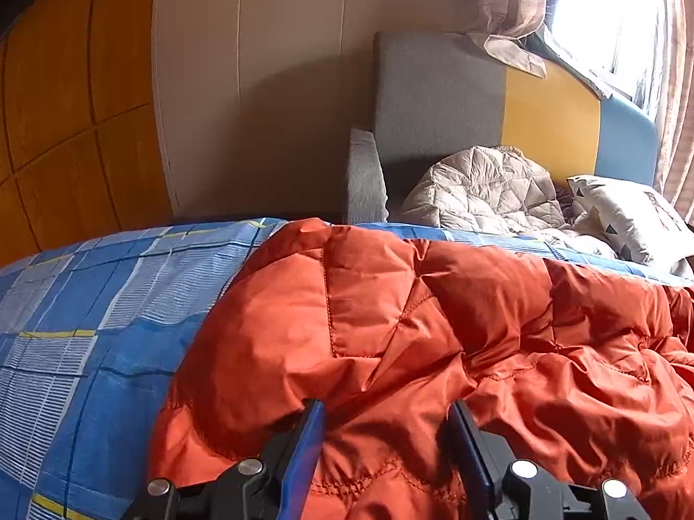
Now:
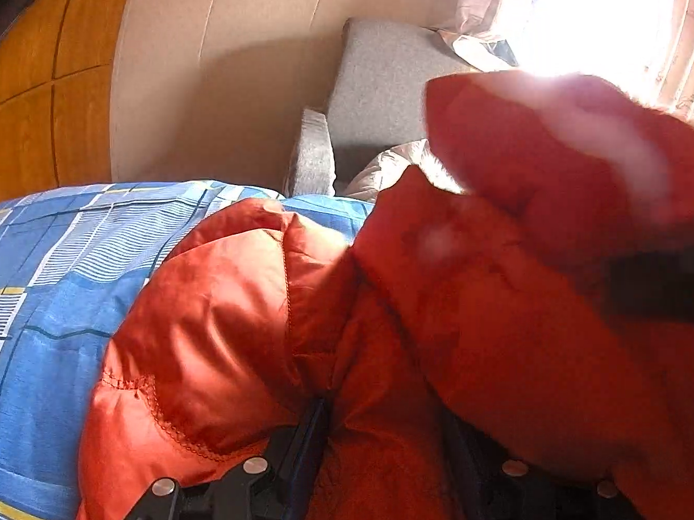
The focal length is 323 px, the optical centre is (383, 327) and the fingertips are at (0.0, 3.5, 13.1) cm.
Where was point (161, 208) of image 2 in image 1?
[218, 252]
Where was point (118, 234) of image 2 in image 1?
[179, 279]
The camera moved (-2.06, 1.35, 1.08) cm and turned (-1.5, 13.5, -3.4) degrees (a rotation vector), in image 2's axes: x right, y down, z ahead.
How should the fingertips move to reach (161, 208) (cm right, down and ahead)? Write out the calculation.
In image 1: (218, 252)
Lens distortion: too large to triangulate
Depth by eye ≈ 22.5 cm
Right of the camera ≈ -20.1 cm
Down from the camera ≈ -10.8 cm
Offset = (right, down, depth) - fingertips = (-20.1, -10.8, 22.5) - (0.0, 3.5, 13.1) = (-20.1, -14.3, 9.4) cm
If I closed now, would that point be between the fingertips? no
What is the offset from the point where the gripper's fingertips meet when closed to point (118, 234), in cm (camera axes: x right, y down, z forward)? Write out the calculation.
In image 1: (179, 279)
Lens distortion: too large to triangulate
Depth by eye ≈ 19.1 cm
Right of the camera ≈ -22.0 cm
Down from the camera ≈ -7.8 cm
Offset = (right, down, depth) - fingertips = (-22.0, -7.8, 19.1) - (0.0, 3.5, 13.1) = (-22.0, -11.3, 6.0) cm
If I closed now, would that point be between the fingertips? no
